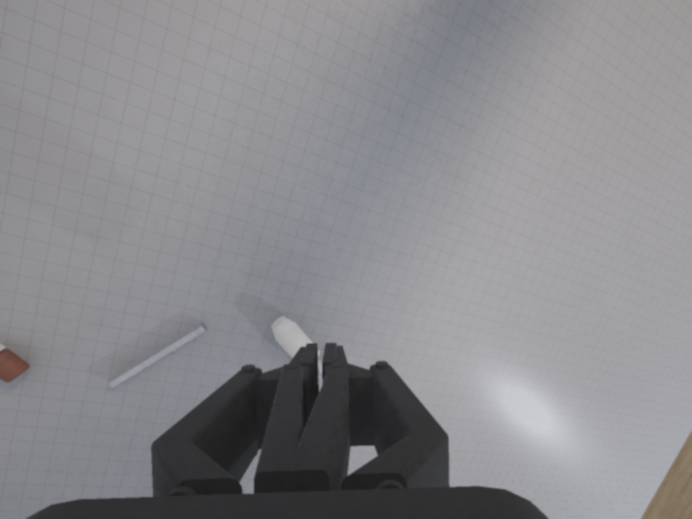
depth at the plug at pixel (292, 338):
6 in
distance from the plug at pixel (292, 338) to pixel (271, 52):
5 in
pixel (271, 52) distance to camera:
6 in
pixel (492, 106) distance from lens:
7 in
pixel (646, 298) distance from lens:
10 in
closer: pixel (20, 320) or pixel (588, 516):
pixel (20, 320)
depth of pixel (48, 450):
6 in
